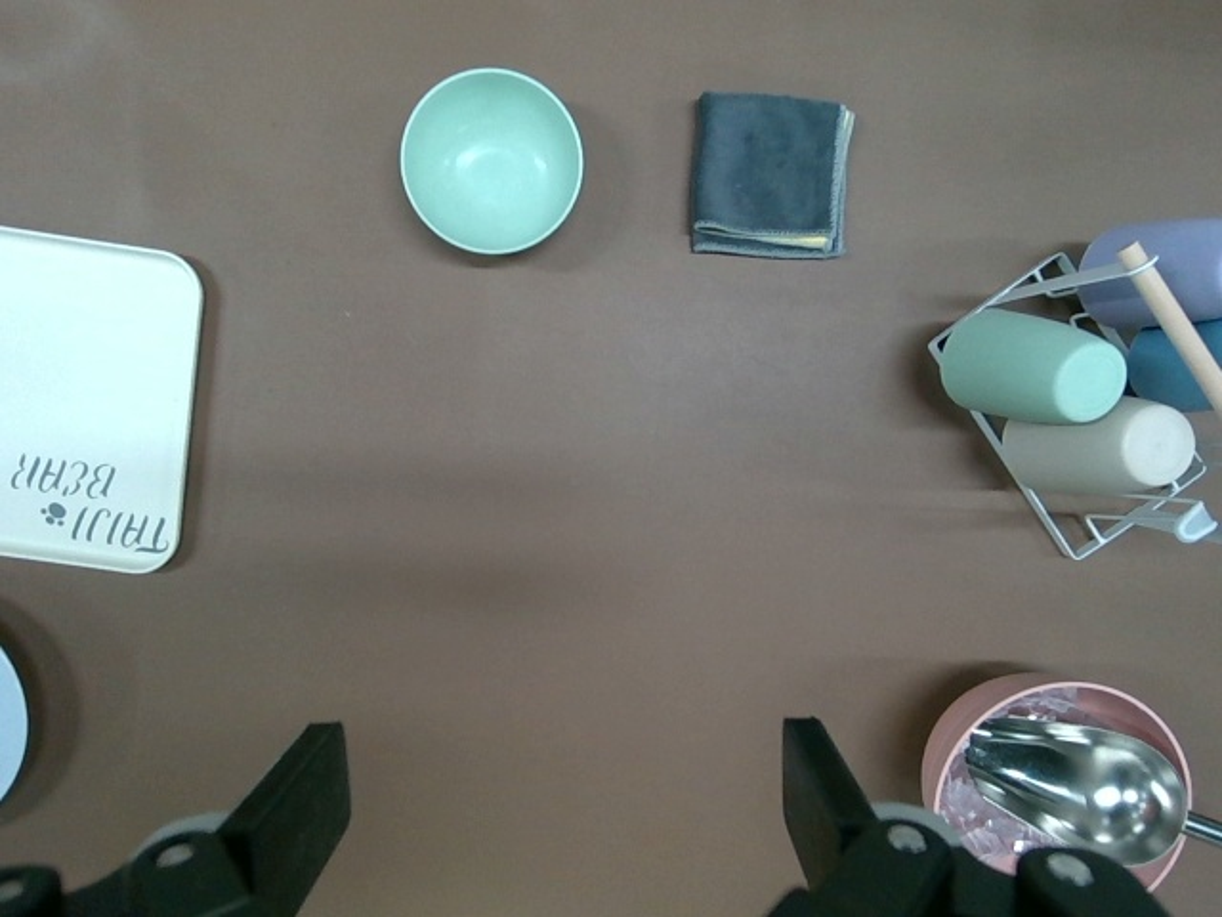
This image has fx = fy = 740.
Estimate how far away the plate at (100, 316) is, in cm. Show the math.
True span ≈ 26.6 cm
Edges: (72, 565), (104, 243)
Span in the image = √((104 − 72)² + (565 − 243)²) = 324 px
Distance = focal length × true span ÷ span in the image = 740 × 26.6 ÷ 324 = 60.8 cm
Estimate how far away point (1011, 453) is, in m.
0.562
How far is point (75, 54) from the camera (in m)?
0.582
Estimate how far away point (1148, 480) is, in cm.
46.6
